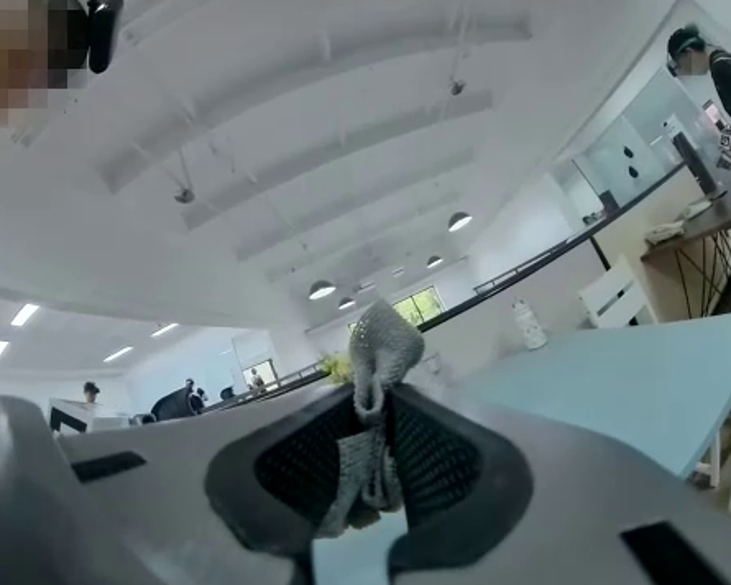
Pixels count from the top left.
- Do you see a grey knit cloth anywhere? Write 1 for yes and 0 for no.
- 1
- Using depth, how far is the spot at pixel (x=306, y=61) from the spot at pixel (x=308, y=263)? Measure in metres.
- Close to 4.30 m.
